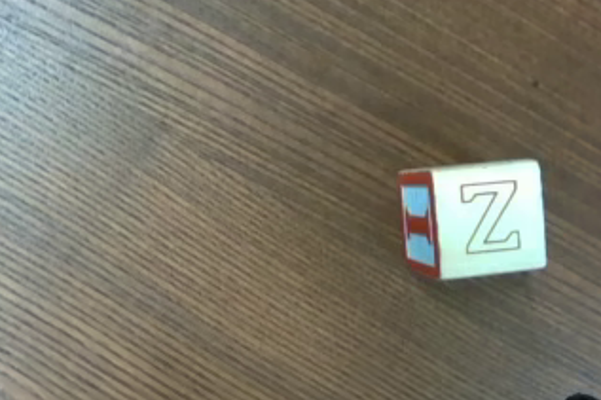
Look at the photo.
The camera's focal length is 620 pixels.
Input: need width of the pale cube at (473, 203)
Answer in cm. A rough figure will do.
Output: ~4 centimeters
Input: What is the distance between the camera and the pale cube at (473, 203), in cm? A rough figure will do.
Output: ~16 centimeters
